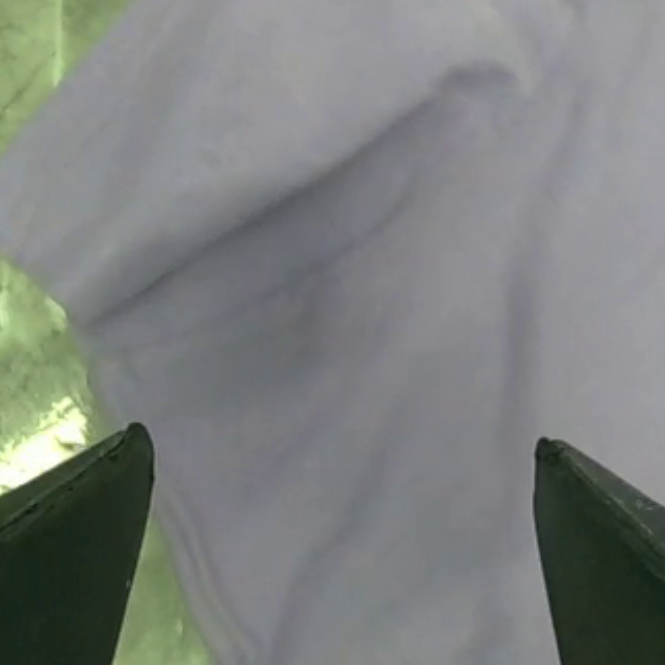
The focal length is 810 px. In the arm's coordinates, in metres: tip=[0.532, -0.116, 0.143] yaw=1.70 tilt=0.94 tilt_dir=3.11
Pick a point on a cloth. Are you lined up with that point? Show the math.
Cloth: pixel (390, 206)
Where the gripper would land, going straight down: (278, 426)
Error right in the image ≈ 0.037 m
Error up in the image ≈ 0.074 m
Image right, in the arm's axes = (cos(yaw), sin(yaw)) = (cos(1.70), sin(1.70)) = (-0.129, 0.992)
Image up, in the arm's axes = (-sin(yaw), cos(yaw)) = (-0.992, -0.129)
Move = error right · image right + error up · image up = 0.037 · (-0.129, 0.992) + 0.074 · (-0.992, -0.129) = (-0.078, 0.027) m
New position = tip + move = (0.532, -0.116) + (-0.078, 0.027) = (0.454, -0.089) m
Distance to move = √((-0.078)² + 0.027²) = 0.083 m
Lined up (within 0.02 m)? 0.083 ≥ 0.02, so no
